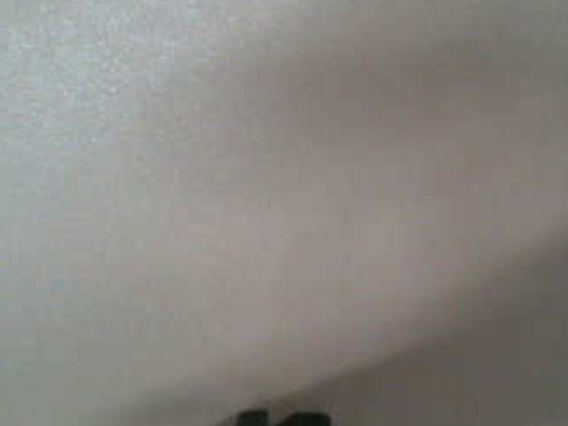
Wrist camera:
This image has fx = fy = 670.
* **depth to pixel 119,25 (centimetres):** 14.1
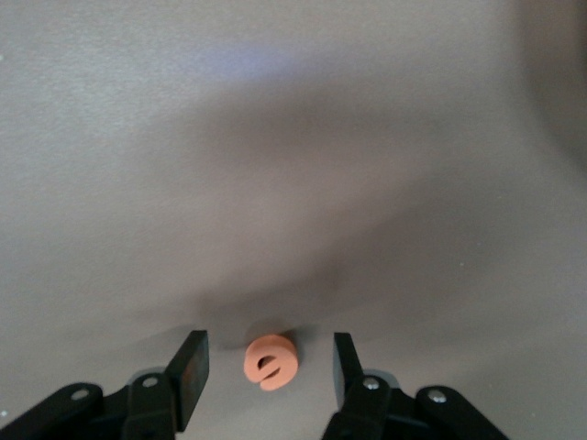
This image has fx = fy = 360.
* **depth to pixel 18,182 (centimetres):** 14.0
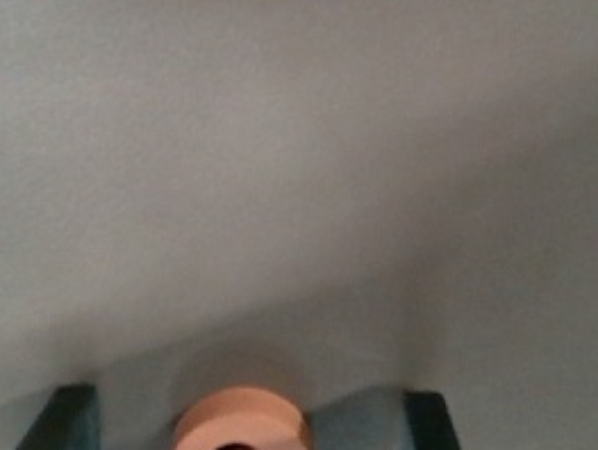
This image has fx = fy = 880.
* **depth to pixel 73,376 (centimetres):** 15.9
